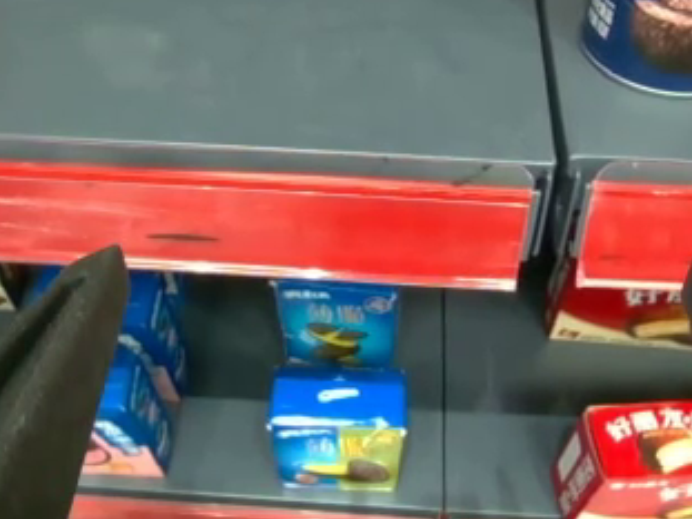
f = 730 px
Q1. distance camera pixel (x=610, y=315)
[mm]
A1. 638 mm.

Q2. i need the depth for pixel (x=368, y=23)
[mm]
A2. 321 mm.

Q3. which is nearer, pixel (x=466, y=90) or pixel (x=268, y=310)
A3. Pixel (x=466, y=90).

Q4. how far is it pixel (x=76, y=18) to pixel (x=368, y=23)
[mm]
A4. 125 mm.

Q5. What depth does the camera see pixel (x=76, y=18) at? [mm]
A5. 318 mm.

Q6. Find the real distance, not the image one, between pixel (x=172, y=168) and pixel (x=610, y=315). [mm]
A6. 475 mm.

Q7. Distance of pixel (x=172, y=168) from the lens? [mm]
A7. 282 mm.

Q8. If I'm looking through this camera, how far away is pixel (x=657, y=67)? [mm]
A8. 295 mm.

